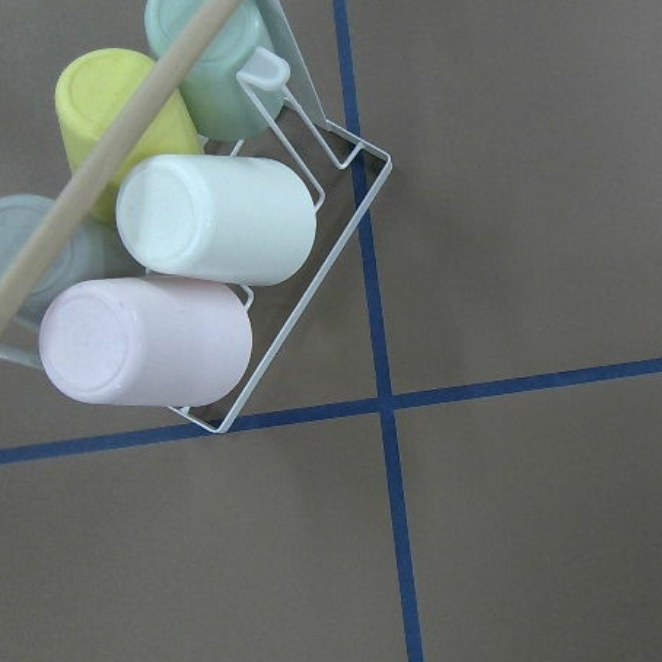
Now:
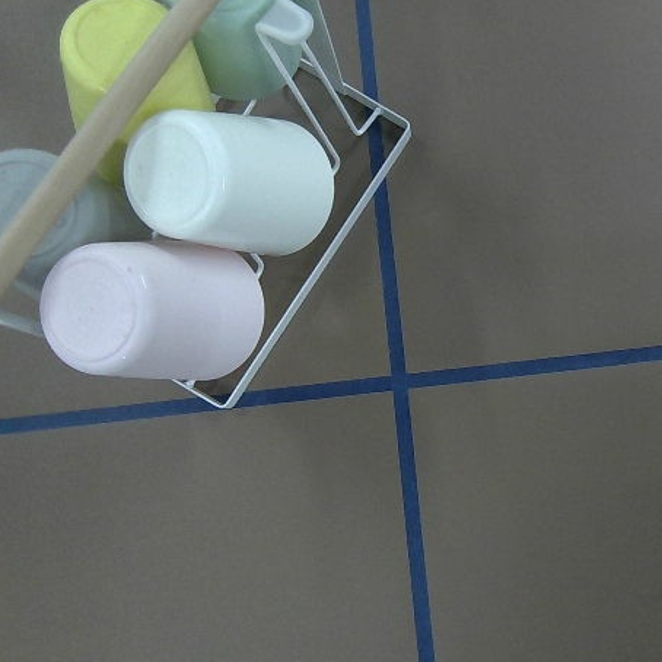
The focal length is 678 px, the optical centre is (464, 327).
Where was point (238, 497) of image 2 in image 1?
[232, 519]
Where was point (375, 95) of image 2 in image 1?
[357, 130]
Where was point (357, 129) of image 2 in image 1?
[340, 163]
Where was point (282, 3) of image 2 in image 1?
[260, 53]
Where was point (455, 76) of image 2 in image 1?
[433, 110]
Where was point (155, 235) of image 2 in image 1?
[146, 271]
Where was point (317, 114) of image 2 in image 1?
[300, 151]
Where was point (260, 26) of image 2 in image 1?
[240, 75]
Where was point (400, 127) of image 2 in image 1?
[381, 160]
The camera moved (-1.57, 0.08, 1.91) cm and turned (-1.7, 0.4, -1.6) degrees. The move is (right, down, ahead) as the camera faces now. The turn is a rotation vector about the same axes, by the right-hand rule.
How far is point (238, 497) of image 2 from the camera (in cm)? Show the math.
Same point in image 1: (232, 519)
Lens distortion: small
Corrected for the turn = (232, 519) rotated by (1.7, -0.4, 1.6) degrees = (224, 491)
Parallax in x = 224 - 238 = -14 px
Pixels from centre = 224 - 464 = -240 px
Depth = (focal length * move right - pixels from centre * move ahead) / parallax = (678 * (-1.57) - (-240) * 1.91) / (-14) = (-1064.46 - (-458.4)) / (-14) = -606.06 / (-14) = 43.3 cm
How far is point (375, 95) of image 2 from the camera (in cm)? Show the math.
Same point in image 1: (357, 130)
Lens distortion: small
Corrected for the turn = (357, 130) rotated by (1.7, -0.4, 1.6) degrees = (357, 105)
Parallax in x = 357 - 375 = -18 px
Pixels from centre = 357 - 464 = -107 px
Depth = (focal length * move right - pixels from centre * move ahead) / parallax = (678 * (-1.57) - (-107) * 1.91) / (-18) = (-1064.46 - (-204.37)) / (-18) = -860.09 / (-18) = 47.8 cm
